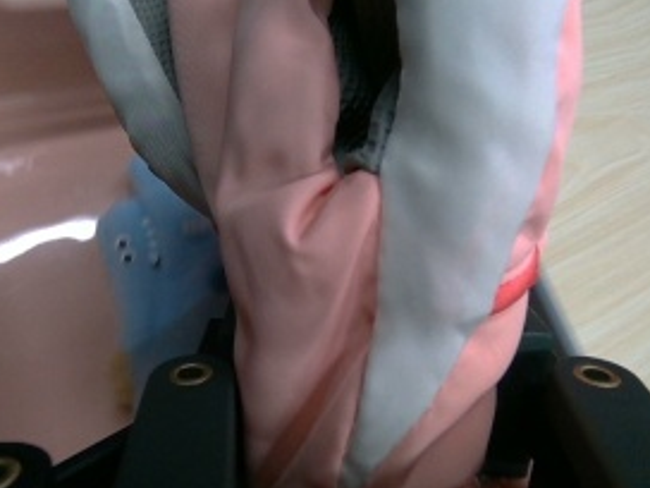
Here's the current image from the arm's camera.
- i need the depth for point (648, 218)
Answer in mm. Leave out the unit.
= 354
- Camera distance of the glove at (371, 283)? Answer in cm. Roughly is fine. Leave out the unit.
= 7
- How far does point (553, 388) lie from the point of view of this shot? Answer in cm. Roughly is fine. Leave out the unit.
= 7
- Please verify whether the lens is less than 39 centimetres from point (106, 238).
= Yep.
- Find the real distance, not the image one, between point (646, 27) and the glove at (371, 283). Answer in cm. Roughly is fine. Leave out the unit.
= 49
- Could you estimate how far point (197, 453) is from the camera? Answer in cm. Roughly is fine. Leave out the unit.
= 6
